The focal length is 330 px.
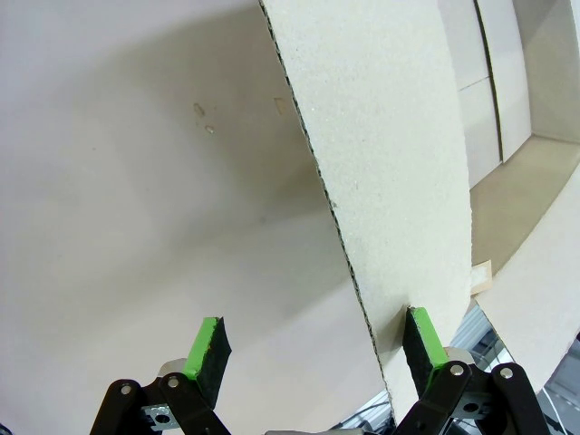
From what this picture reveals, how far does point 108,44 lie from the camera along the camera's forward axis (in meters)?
0.158

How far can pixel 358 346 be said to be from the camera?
358mm

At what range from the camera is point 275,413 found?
33.3cm

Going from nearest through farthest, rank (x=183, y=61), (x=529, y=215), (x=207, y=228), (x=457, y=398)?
(x=457, y=398) → (x=183, y=61) → (x=207, y=228) → (x=529, y=215)

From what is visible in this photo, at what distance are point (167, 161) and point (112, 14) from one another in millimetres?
105

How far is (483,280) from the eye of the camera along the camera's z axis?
0.755ft

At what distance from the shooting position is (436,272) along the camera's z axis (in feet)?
0.522

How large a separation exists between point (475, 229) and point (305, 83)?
29.2cm

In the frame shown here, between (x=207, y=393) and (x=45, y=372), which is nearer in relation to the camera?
(x=207, y=393)

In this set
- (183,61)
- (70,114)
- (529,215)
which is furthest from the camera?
(529,215)

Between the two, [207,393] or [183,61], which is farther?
[183,61]

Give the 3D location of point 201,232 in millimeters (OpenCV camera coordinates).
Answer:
(-63, 7, 228)

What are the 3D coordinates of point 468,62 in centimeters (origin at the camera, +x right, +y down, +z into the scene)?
(20.0, -17.8, 29.8)

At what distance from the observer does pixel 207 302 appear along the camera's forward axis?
0.248 meters

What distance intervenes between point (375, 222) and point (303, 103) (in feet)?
0.173

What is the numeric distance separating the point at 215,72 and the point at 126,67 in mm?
58

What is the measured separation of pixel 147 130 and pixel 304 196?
0.129 metres

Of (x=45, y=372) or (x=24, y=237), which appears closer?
(x=24, y=237)

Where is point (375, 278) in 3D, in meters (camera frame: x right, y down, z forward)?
(0.034, 0.022, 0.126)

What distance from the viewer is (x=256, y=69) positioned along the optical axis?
208mm

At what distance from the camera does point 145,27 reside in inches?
6.51

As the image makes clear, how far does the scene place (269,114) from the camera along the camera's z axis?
0.732ft

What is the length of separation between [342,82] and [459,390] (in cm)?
10.3
